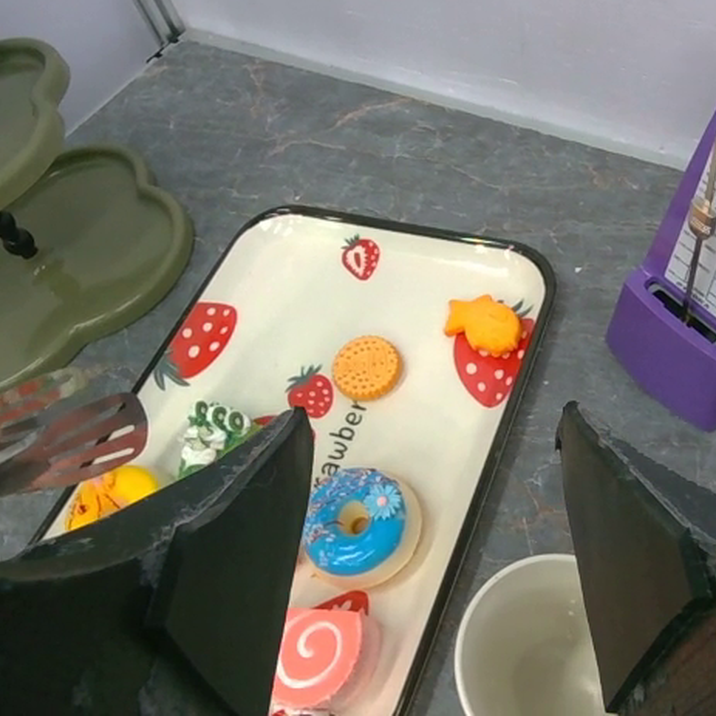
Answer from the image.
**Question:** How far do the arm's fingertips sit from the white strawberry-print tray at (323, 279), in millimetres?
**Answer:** My estimate: 386 millimetres.

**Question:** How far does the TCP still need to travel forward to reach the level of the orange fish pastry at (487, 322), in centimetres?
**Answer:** About 21.5 centimetres along the axis.

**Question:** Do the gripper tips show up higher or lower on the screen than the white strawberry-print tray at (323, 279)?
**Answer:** In the picture, the gripper tips appear lower than the white strawberry-print tray at (323, 279).

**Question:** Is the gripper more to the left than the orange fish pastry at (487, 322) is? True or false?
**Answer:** true

